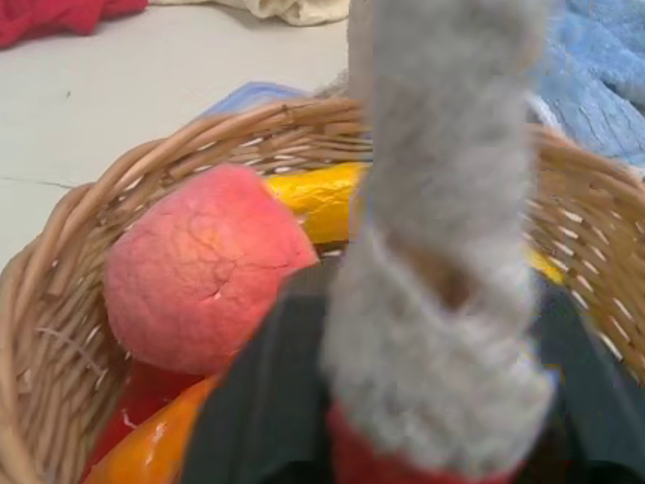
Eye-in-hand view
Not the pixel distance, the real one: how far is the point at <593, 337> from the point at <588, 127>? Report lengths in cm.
Around 34.6 cm, point to point.
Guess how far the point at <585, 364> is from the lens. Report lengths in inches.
2.6 in or so.
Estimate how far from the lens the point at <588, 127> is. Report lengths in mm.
It's 374 mm away.
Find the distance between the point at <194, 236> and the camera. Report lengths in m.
Roughly 0.171 m from the viewpoint.
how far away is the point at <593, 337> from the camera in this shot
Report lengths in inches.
2.7 in.
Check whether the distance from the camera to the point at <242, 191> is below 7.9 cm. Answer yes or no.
No.
